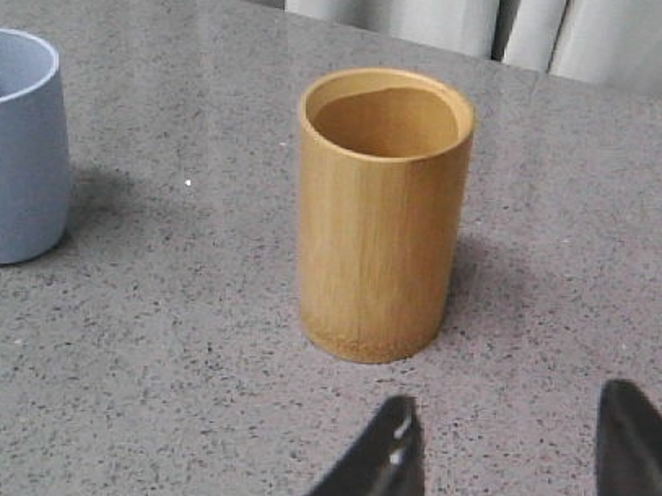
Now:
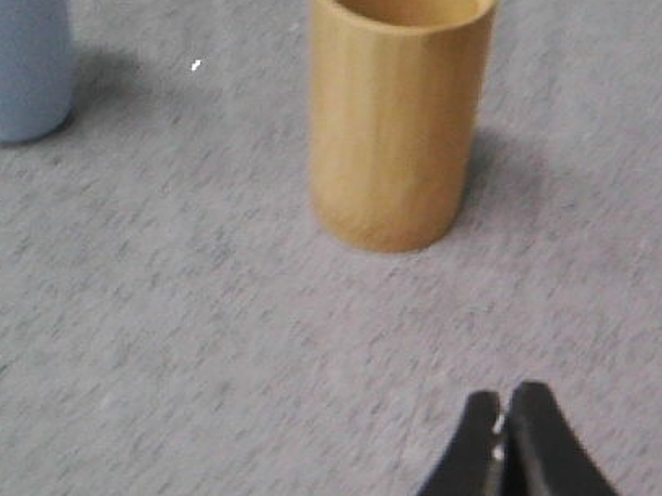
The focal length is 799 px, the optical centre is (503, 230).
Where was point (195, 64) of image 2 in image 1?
[187, 182]
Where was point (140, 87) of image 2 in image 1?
[134, 205]
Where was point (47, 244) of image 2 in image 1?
[39, 364]
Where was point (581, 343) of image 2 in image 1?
[566, 450]
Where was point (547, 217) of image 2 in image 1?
[529, 322]
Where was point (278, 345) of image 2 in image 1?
[265, 460]
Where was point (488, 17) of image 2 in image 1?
[468, 141]
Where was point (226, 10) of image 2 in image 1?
[219, 129]
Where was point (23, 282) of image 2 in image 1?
[14, 403]
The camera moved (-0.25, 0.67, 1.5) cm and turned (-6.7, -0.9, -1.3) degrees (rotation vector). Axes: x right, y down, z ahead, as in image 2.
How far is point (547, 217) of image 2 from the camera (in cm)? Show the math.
Match in image 1: (529, 322)
Lens distortion: small
Corrected for the turn = (529, 322) rotated by (6.7, 0.9, 1.3) degrees = (540, 229)
Parallax in y = 229 - 217 = 12 px
Pixels from centre = 229 - 230 = -1 px
Depth = (focal length × move down - pixels from centre × move ahead) / parallax = (799 × 0.67 - (-1) × 1.5) / 12 = (535.33 - (-1.5)) / 12 = 536.83 / 12 = 44.7 cm
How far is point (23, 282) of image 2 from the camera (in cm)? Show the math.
Match in image 1: (14, 403)
Lens distortion: small
Corrected for the turn = (14, 403) rotated by (6.7, 0.9, 1.3) degrees = (37, 295)
Parallax in x = 37 - 23 = 14 px
Pixels from centre = 37 - 503 = -466 px
Depth = (focal length × move right - pixels from centre × move ahead) / parallax = (799 × (-0.25) - (-466) × 1.5) / 14 = (-199.75 - (-699)) / 14 = 499.25 / 14 = 35.7 cm
